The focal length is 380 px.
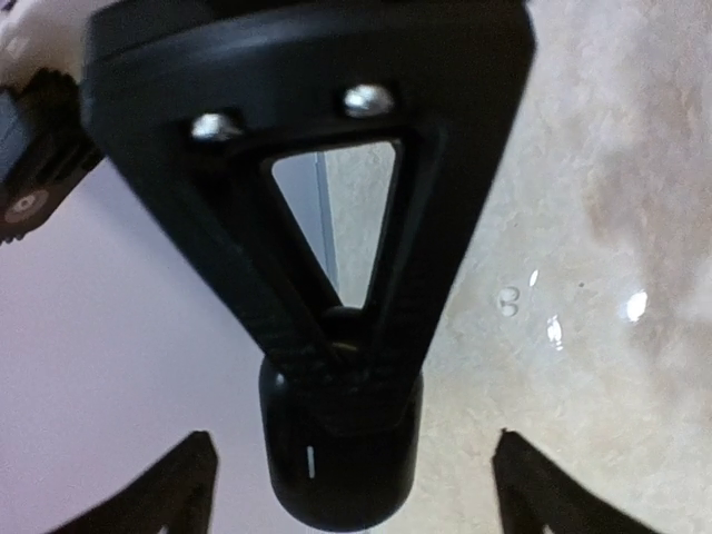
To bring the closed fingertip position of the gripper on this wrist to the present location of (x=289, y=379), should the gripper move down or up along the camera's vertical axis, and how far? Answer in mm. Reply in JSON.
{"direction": "up", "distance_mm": 30}

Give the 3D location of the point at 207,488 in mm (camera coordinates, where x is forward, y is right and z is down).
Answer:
(87, -41, 63)

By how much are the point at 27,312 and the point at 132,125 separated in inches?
18.41

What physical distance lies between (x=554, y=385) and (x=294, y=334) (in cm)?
32.1

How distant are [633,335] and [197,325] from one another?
48.8 centimetres

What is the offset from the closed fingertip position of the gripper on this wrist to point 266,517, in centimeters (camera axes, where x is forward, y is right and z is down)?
(34.5, -12.1, 30.6)

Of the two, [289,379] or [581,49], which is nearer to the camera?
[289,379]

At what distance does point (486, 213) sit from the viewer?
0.37 meters

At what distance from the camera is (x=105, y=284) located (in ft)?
1.33

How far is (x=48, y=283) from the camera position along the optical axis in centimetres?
35.8

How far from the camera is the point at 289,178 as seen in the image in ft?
2.04

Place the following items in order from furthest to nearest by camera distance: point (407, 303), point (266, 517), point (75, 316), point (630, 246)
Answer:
point (266, 517) > point (75, 316) > point (630, 246) > point (407, 303)

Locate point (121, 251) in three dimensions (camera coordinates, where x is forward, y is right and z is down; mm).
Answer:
(428, -299, -13)

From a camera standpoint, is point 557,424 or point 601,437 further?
point 557,424

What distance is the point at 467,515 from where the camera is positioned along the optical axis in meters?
0.35

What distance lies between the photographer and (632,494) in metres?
0.22

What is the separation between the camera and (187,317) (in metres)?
0.46

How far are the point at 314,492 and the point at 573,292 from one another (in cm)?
29.6

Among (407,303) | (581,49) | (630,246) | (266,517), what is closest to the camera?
(407,303)

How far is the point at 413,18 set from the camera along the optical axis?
3.8 centimetres

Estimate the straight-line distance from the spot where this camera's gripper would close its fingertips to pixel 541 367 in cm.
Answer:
28.4

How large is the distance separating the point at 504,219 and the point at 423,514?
0.37 m

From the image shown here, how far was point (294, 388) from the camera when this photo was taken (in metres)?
0.07

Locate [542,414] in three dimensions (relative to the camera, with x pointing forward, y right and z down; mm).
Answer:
(306, 178, 143)

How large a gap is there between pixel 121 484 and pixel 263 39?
1.653ft

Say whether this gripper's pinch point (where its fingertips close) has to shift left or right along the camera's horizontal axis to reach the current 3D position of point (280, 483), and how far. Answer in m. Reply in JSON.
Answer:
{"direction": "left", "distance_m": 0.018}

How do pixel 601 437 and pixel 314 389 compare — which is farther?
pixel 601 437
